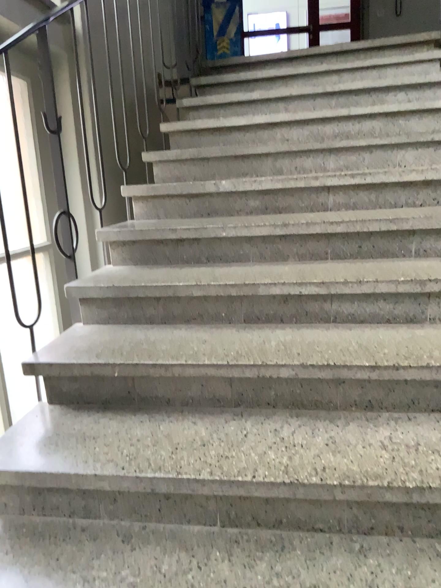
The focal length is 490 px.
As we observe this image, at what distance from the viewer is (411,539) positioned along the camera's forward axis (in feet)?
3.69

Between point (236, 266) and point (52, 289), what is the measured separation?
4.38 ft

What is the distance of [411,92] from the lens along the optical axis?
259cm

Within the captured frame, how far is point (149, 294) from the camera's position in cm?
173

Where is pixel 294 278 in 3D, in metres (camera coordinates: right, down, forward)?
(0.26, -0.03, 1.68)

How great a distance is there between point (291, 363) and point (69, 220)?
3.22 feet

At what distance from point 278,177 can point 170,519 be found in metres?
1.55

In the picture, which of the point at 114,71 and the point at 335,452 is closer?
the point at 335,452

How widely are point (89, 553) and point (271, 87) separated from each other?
9.09 feet

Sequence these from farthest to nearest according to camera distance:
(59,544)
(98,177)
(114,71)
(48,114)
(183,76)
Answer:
1. (183,76)
2. (114,71)
3. (98,177)
4. (48,114)
5. (59,544)

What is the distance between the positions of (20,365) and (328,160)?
1658 mm

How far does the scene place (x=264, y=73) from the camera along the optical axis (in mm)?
3318

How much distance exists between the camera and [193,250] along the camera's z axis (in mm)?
2027

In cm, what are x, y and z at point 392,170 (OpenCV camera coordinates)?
(77, -52, 217)

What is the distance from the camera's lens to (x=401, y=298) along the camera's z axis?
5.29 feet

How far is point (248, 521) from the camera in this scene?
3.92ft

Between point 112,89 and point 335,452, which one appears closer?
point 335,452

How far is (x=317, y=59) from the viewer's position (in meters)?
3.40

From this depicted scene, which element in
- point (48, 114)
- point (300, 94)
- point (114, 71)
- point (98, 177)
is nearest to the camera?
point (48, 114)

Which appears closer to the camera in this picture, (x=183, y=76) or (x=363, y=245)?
(x=363, y=245)

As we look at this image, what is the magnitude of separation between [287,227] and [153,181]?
2.93ft

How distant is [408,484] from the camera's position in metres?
1.09

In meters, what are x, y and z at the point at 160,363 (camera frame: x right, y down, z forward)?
(-0.17, 0.22, 1.45)
